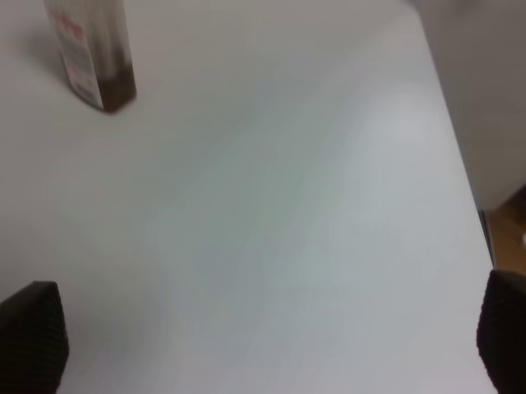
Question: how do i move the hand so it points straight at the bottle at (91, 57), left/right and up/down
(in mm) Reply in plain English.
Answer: It needs 143 millimeters to the left and 26 millimeters up.

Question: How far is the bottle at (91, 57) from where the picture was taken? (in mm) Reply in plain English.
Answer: Roughly 410 millimeters from the viewpoint.

